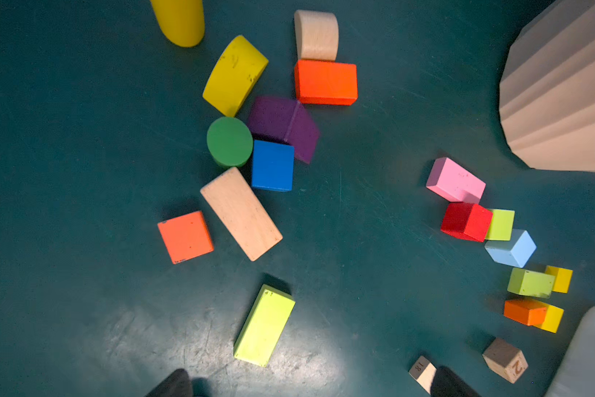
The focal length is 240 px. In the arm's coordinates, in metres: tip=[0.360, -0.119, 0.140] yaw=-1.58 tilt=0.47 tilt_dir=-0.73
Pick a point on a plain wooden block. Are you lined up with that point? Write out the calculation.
Plain wooden block: at (229, 195)
Where the gripper would land: (264, 278)
Gap right in the image ~ -0.028 m
Gap up in the image ~ 0.067 m
Image right, in the arm's axes = (cos(yaw), sin(yaw)) = (cos(-1.58), sin(-1.58)) = (-0.009, -1.000)
Image up, in the arm's axes = (-sin(yaw), cos(yaw)) = (1.000, -0.009)
Move = gap right * image right + gap up * image up = -0.028 * (-0.009, -1.000) + 0.067 * (1.000, -0.009) = (0.067, 0.027) m
Goal = tip + move = (0.360, -0.119) + (0.067, 0.027) = (0.427, -0.092) m
Distance to move = sqrt(0.067**2 + 0.027**2) = 0.072 m
Lined up (within 0.02 m)? 0.072 >= 0.02, so no
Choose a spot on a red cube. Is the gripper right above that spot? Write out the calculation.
Red cube: at (466, 219)
Where the gripper would land: (264, 278)
Gap right in the image ~ 0.192 m
Gap up in the image ~ 0.046 m
Image right, in the arm's axes = (cos(yaw), sin(yaw)) = (cos(-1.58), sin(-1.58)) = (-0.009, -1.000)
Image up, in the arm's axes = (-sin(yaw), cos(yaw)) = (1.000, -0.009)
Move = gap right * image right + gap up * image up = 0.192 * (-0.009, -1.000) + 0.046 * (1.000, -0.009) = (0.044, -0.192) m
Goal = tip + move = (0.360, -0.119) + (0.044, -0.192) = (0.404, -0.311) m
Distance to move = sqrt(0.044**2 + (-0.192)**2) = 0.197 m
Lined up (within 0.02 m)? 0.197 >= 0.02, so no
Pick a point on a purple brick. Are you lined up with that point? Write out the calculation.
Purple brick: at (280, 121)
Where the gripper would land: (264, 278)
Gap right in the image ~ 0.011 m
Gap up in the image ~ 0.117 m
Image right, in the arm's axes = (cos(yaw), sin(yaw)) = (cos(-1.58), sin(-1.58)) = (-0.009, -1.000)
Image up, in the arm's axes = (-sin(yaw), cos(yaw)) = (1.000, -0.009)
Move = gap right * image right + gap up * image up = 0.011 * (-0.009, -1.000) + 0.117 * (1.000, -0.009) = (0.117, -0.012) m
Goal = tip + move = (0.360, -0.119) + (0.117, -0.012) = (0.477, -0.131) m
Distance to move = sqrt(0.117**2 + (-0.012)**2) = 0.118 m
Lined up (within 0.02 m)? 0.118 >= 0.02, so no
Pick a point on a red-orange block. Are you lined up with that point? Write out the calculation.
Red-orange block: at (183, 231)
Where the gripper would land: (264, 278)
Gap right in the image ~ -0.060 m
Gap up in the image ~ 0.042 m
Image right, in the arm's axes = (cos(yaw), sin(yaw)) = (cos(-1.58), sin(-1.58)) = (-0.009, -1.000)
Image up, in the arm's axes = (-sin(yaw), cos(yaw)) = (1.000, -0.009)
Move = gap right * image right + gap up * image up = -0.060 * (-0.009, -1.000) + 0.042 * (1.000, -0.009) = (0.043, 0.060) m
Goal = tip + move = (0.360, -0.119) + (0.043, 0.060) = (0.403, -0.059) m
Distance to move = sqrt(0.043**2 + 0.060**2) = 0.074 m
Lined up (within 0.02 m)? 0.074 >= 0.02, so no
